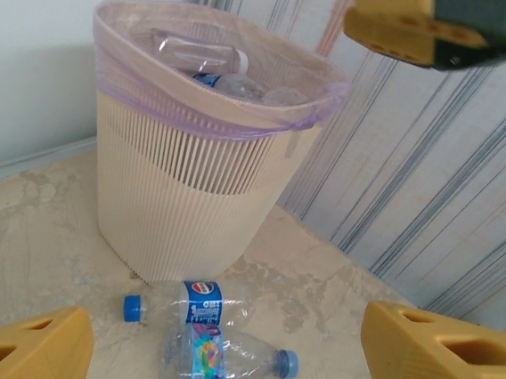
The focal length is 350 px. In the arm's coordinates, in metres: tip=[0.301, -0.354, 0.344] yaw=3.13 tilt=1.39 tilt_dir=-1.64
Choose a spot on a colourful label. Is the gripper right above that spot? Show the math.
Colourful label: at (209, 373)
Where the gripper would land: below the picture
Offset right in the picture: about 0.069 m
Offset up in the picture: about 0.119 m
Picture right, in the arm's axes = (cos(yaw), sin(yaw)) = (cos(3.13), sin(3.13)) = (-1.000, 0.012)
Picture up, in the arm's axes = (-sin(yaw), cos(yaw)) = (-0.012, -1.000)
Move = offset right * picture right + offset up * picture up = 0.069 * (-1.000, 0.012) + 0.119 * (-0.012, -1.000) = (-0.070, -0.118) m
Goal = tip + move = (0.301, -0.354) + (-0.070, -0.118) = (0.231, -0.472) m
Distance to move = sqrt((-0.070)^2 + (-0.118)^2) = 0.137 m
Lined up (within 0.02 m)? 0.137 >= 0.02, so no
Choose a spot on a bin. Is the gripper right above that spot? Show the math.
Bin: at (198, 161)
Where the gripper would land: below the picture
Offset right in the picture: about 0.002 m
Offset up in the picture: about 0.214 m
Picture right, in the arm's axes = (cos(yaw), sin(yaw)) = (cos(3.13), sin(3.13)) = (-1.000, 0.012)
Picture up, in the arm's axes = (-sin(yaw), cos(yaw)) = (-0.012, -1.000)
Move = offset right * picture right + offset up * picture up = 0.002 * (-1.000, 0.012) + 0.214 * (-0.012, -1.000) = (-0.005, -0.214) m
Goal = tip + move = (0.301, -0.354) + (-0.005, -0.214) = (0.296, -0.568) m
Distance to move = sqrt((-0.005)^2 + (-0.214)^2) = 0.214 m
Lined up (within 0.02 m)? 0.214 >= 0.02, so no
